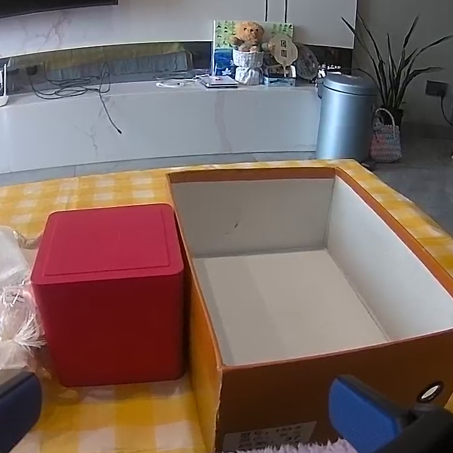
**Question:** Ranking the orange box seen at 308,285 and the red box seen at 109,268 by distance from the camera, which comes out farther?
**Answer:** orange box

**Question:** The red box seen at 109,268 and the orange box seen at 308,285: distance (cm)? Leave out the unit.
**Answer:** 26.3

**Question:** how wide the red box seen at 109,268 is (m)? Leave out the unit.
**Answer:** 0.112

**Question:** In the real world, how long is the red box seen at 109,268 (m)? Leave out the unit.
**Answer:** 0.158

